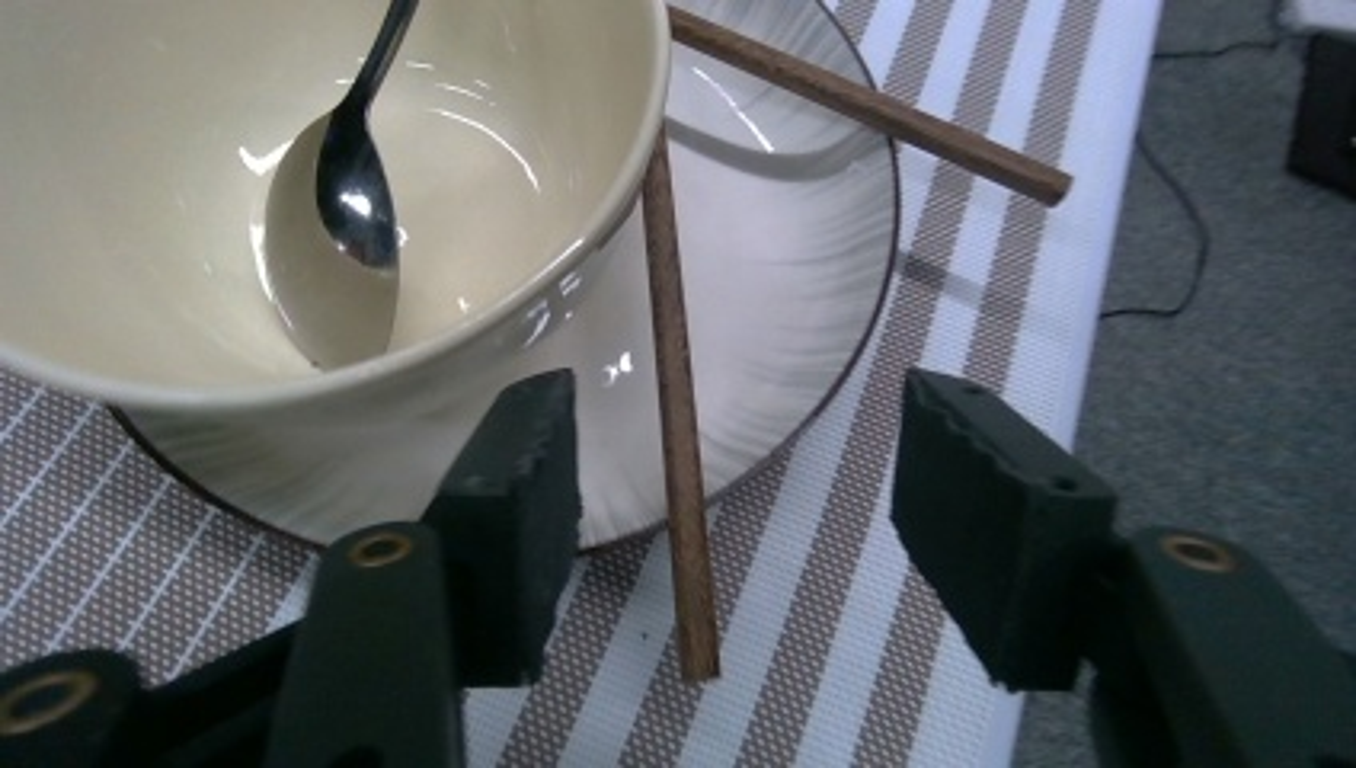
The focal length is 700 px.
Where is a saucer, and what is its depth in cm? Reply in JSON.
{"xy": [785, 171], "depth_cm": 18.1}
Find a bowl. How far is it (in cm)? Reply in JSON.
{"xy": [161, 91], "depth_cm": 14.1}
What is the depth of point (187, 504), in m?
0.153
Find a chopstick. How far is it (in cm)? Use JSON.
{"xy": [938, 136], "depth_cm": 15.5}
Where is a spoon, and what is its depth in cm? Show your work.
Location: (331, 238)
Opposite edges: (277, 177), (386, 185)
Size in the image = √((386 - 277)² + (185 - 177)²) = 109 px
True size ≈ 2.2 cm
Depth = focal length × true size / size in the image = 700 × 2.2 / 109 = 14.1 cm
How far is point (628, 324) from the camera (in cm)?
16.7
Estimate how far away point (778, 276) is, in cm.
17.1
